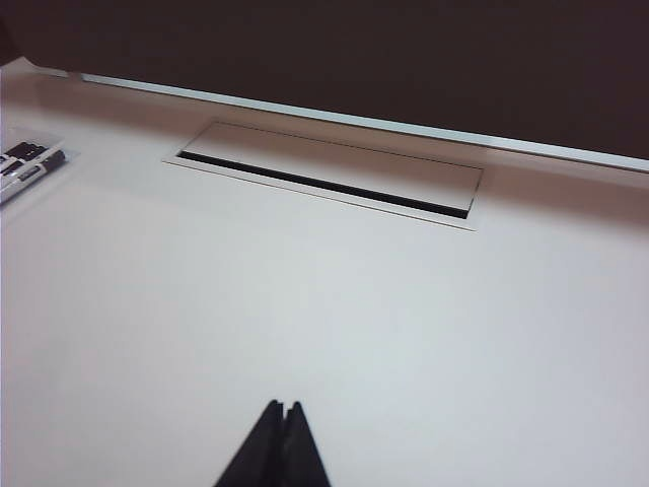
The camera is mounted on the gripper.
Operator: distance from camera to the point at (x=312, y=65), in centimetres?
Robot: Approximately 56.6 centimetres.
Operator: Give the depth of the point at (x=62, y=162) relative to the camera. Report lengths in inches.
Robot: Approximately 23.7 inches.
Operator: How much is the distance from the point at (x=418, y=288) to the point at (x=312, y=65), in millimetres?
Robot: Approximately 316 millimetres.
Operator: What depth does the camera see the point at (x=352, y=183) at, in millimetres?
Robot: Approximately 531 millimetres.
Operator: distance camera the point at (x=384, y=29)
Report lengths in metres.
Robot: Approximately 0.498 metres.
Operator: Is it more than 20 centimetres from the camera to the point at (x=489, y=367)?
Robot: Yes.
